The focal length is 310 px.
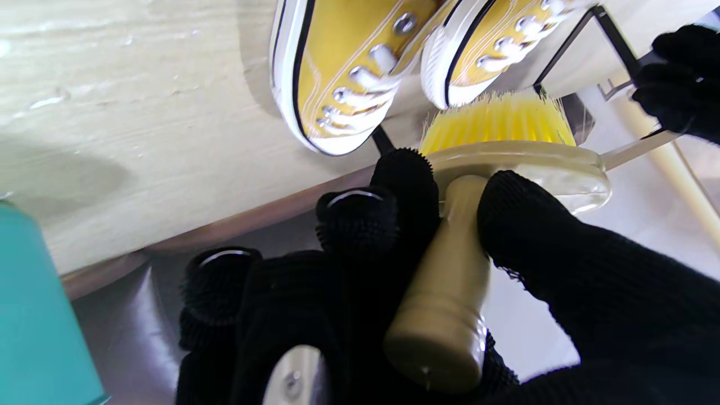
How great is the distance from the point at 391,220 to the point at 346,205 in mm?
11

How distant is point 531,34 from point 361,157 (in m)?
0.287

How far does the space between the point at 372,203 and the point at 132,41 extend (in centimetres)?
14.9

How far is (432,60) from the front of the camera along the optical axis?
233mm

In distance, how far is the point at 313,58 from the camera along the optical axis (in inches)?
5.80

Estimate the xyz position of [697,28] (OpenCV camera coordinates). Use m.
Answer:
(0.224, -0.116, 0.201)

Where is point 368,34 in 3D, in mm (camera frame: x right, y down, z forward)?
(1, -70, 129)

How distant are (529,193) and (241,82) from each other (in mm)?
188

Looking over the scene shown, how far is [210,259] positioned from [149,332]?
446mm

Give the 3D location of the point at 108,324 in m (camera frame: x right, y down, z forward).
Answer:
(-0.340, 0.164, 0.399)

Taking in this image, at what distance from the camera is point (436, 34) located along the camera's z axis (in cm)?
22.0

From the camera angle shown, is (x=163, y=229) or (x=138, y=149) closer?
(x=138, y=149)

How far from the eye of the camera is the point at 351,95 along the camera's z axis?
6.62 inches

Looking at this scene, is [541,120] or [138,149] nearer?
[541,120]

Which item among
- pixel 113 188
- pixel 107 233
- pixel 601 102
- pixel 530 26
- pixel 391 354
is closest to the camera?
pixel 391 354

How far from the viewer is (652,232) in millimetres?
675

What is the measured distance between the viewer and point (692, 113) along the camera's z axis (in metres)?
0.176

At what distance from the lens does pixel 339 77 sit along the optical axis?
15.4cm

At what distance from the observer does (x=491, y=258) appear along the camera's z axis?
81 mm

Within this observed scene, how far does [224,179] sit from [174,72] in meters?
0.169

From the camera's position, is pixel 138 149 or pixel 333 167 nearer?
pixel 138 149

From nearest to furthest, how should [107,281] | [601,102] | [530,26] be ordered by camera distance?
[530,26] < [107,281] < [601,102]

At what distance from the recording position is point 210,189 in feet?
1.085
